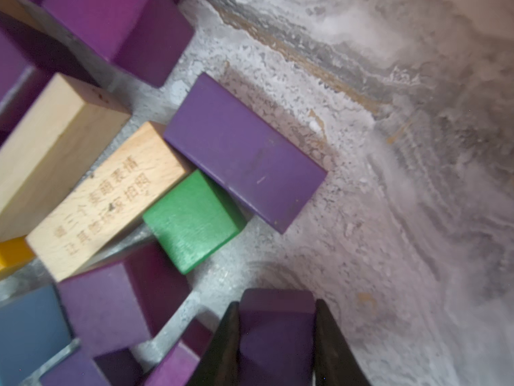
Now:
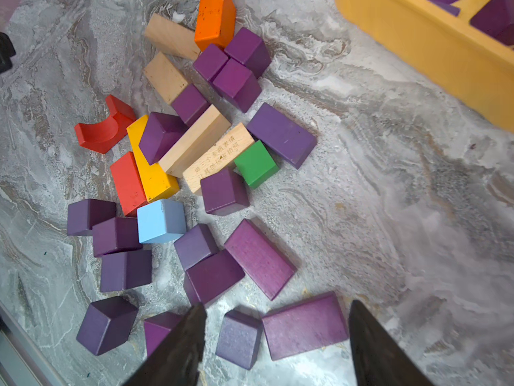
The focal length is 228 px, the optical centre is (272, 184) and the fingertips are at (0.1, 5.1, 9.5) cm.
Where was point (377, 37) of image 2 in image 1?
out of view
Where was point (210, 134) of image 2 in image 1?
[72, 150]
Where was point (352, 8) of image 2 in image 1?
out of view
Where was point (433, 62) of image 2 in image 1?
out of view
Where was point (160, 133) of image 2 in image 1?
out of view
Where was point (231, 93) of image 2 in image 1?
[103, 50]
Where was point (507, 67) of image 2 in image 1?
out of view
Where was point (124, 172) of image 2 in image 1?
out of view
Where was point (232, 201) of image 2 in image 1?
[141, 331]
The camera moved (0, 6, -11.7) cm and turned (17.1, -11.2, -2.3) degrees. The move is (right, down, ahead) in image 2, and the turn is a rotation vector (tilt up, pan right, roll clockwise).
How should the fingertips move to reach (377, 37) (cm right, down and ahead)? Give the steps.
In image 1: out of view, so can't triangulate
Depth by eye ≈ 20.0 cm
Right of the camera ≈ 9.2 cm
Down from the camera ≈ -12.0 cm
Offset = (right, down, depth) − fingertips = (9.2, -12.0, 20.0) − (0.1, 5.1, 9.5) = (9.1, -17.1, 10.5) cm
Between the fingers? no
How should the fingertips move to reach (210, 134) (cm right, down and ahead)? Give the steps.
In image 1: (72, 150)
Lens distortion: small
Without the rotation = (72, 150) rotated by (-17.1, 11.2, 2.3) degrees = (141, 213)
Disparity in y = 213 − 134 = 79 px
Pixels from centre = 213 − 184 = 29 px
Depth = (focal length × move down − pixels from centre × move ahead) / disparity = (228 × 6 − 29 × (-11.7)) / 79 = (1368 − (-339.3)) / 79 = 1707.3 / 79 = 21.6 cm
Right of the camera ≈ -5.9 cm
Down from the camera ≈ -4.4 cm
Offset = (right, down, depth) − fingertips = (-5.9, -4.4, 21.6) − (0.1, 5.1, 9.5) = (-6.0, -9.5, 12.1) cm
Between the fingers? no
